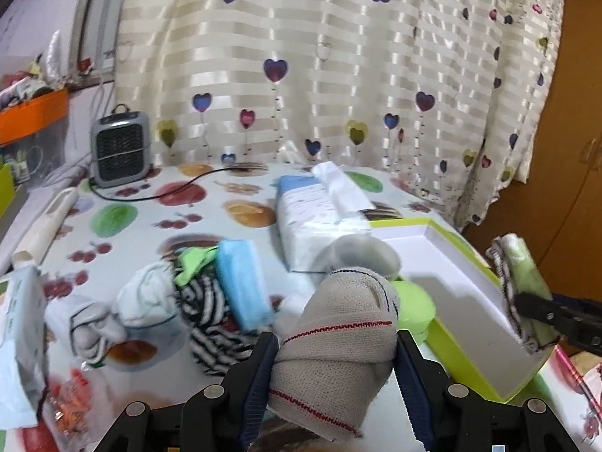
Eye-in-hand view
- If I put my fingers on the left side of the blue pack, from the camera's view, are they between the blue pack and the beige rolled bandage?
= no
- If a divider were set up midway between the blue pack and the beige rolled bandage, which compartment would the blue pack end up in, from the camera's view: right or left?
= left
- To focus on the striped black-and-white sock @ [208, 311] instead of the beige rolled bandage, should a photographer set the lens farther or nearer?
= farther
